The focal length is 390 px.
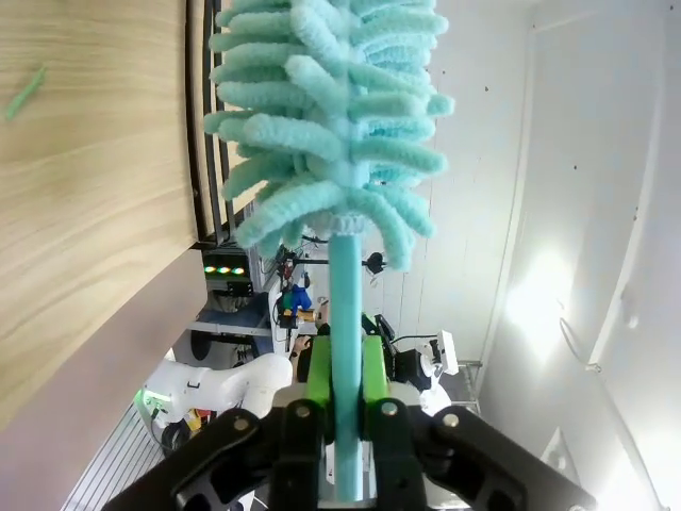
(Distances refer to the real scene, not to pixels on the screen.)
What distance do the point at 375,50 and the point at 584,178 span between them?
8.309ft

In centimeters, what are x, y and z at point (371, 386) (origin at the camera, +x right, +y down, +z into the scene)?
(1.0, 3.9, 11.6)

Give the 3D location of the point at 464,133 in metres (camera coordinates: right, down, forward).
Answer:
(1.054, -1.091, 3.070)

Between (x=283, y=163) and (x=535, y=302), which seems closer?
(x=283, y=163)

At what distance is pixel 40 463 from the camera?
388 millimetres

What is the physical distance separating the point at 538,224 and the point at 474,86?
4.116 feet

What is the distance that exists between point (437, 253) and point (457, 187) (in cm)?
65.7

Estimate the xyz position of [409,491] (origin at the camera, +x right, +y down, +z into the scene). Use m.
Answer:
(0.015, 0.050, 0.073)

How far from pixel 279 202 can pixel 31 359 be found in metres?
0.12

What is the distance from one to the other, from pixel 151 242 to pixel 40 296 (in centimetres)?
8.8

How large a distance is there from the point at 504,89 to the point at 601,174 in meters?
1.35

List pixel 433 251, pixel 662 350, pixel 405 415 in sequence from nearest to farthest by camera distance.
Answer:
pixel 405 415 < pixel 662 350 < pixel 433 251

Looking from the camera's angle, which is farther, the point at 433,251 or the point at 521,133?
the point at 433,251

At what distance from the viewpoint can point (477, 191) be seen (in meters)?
3.24

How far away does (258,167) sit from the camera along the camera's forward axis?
10.2cm

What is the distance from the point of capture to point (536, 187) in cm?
283.6

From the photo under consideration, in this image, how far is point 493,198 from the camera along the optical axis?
10.605 feet

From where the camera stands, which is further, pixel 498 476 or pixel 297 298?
pixel 297 298

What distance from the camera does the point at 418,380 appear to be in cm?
63.3

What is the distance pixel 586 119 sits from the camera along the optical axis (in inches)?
76.98

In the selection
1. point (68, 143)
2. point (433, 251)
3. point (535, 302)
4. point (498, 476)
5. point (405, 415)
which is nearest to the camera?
point (498, 476)

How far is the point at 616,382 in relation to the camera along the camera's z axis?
1.68 m

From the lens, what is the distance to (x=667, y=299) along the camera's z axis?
1.31 m
